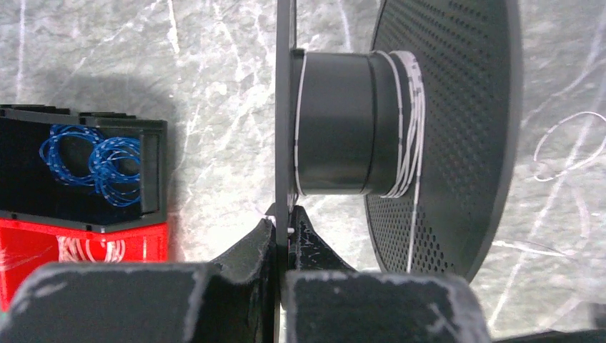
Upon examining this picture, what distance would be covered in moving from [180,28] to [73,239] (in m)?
0.307

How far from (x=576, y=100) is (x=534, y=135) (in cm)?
4.9

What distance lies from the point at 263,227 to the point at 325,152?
5.1 cm

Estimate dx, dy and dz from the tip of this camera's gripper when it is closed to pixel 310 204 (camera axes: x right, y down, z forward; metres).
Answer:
(0.016, 0.020, 0.220)

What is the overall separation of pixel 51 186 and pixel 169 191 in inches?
6.12

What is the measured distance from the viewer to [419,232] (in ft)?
0.463

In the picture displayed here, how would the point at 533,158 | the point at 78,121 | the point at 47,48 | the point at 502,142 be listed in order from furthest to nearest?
the point at 47,48 → the point at 533,158 → the point at 78,121 → the point at 502,142

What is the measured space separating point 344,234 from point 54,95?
400mm

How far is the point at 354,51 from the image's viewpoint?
1.073 ft

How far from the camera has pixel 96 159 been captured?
370 millimetres

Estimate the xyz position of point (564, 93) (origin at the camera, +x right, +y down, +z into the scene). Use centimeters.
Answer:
(26.7, -8.1, 30.9)

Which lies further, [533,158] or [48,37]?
[48,37]

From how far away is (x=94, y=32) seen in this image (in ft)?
1.178

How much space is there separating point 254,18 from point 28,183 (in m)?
0.331

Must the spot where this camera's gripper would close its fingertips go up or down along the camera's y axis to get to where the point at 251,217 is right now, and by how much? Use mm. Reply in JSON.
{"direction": "down", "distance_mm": 37}

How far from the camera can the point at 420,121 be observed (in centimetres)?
13.8

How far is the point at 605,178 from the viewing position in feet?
1.053

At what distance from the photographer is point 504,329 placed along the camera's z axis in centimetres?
37.1

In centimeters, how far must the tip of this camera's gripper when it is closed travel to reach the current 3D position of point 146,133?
25.1

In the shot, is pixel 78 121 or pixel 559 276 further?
pixel 559 276

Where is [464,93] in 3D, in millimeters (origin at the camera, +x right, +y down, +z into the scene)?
(60, -29, 113)

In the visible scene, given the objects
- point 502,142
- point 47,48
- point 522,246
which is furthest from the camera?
point 47,48

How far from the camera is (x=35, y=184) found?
0.373 meters

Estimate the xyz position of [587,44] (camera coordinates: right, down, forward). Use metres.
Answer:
(0.278, -0.126, 0.298)

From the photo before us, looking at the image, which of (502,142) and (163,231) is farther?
(163,231)

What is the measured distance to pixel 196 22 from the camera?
1.121 ft

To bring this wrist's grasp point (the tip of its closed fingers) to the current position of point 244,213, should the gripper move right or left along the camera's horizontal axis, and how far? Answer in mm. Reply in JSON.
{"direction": "left", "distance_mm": 65}
